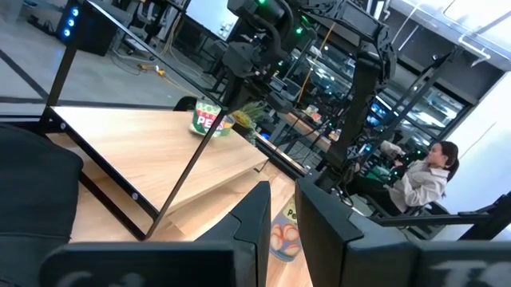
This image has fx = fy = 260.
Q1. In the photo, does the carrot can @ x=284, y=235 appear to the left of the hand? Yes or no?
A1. no

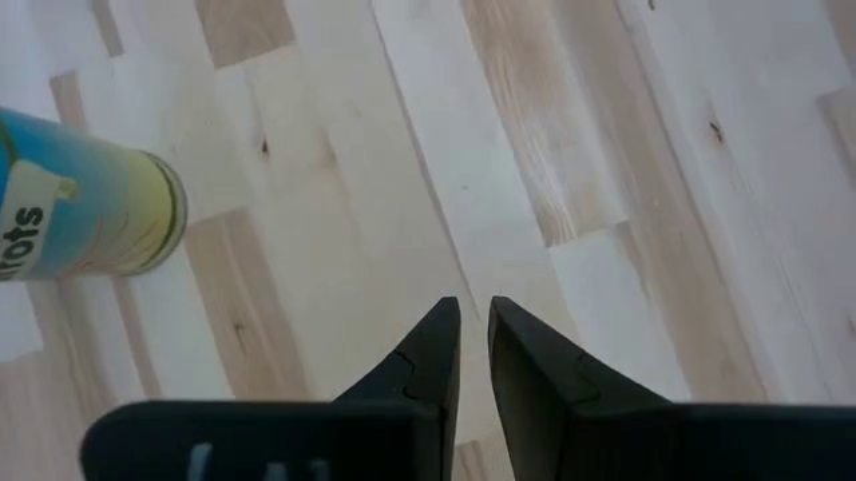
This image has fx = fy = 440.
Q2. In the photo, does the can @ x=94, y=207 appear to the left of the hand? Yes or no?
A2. yes

